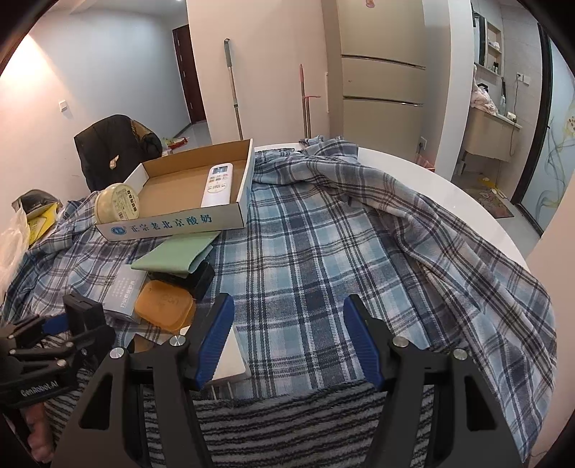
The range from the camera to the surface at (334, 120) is 50.7 inches.
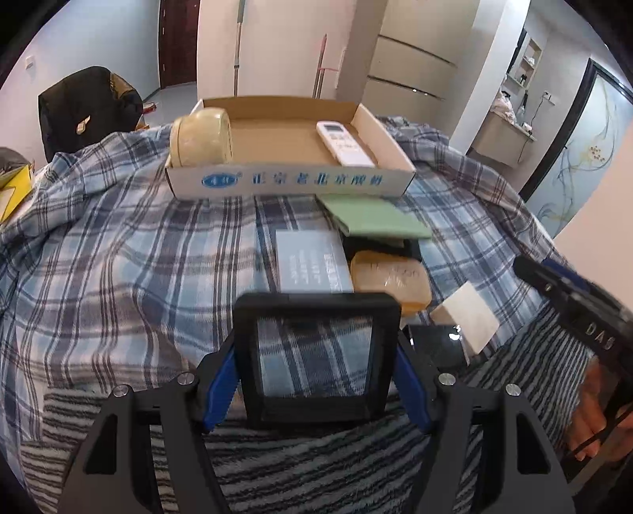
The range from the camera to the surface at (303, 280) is 5.8 inches.
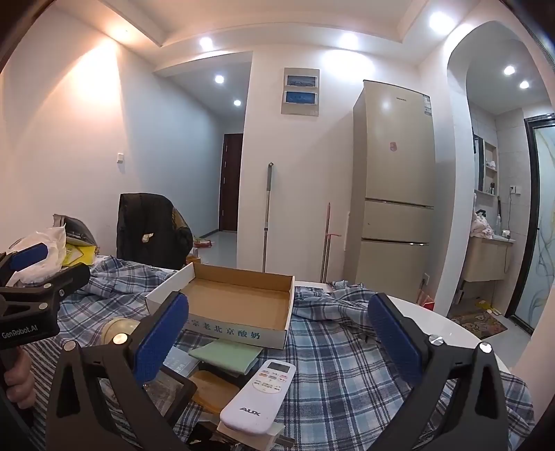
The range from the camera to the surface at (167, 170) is 99.2 inches.
